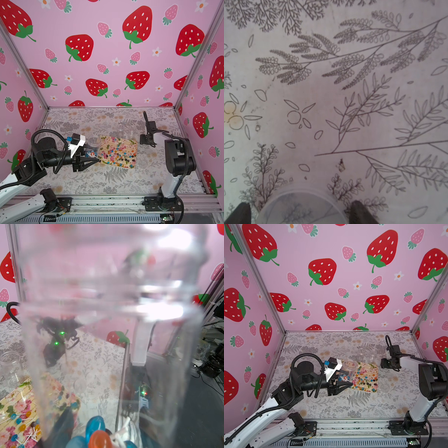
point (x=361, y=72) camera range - 10.4 cm
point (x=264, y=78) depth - 9.6 cm
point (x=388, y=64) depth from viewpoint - 10.6 cm
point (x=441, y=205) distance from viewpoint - 10.8 cm
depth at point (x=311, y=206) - 9.8 cm
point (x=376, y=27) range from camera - 10.5 cm
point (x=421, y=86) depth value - 10.8 cm
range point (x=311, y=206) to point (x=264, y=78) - 7.9 cm
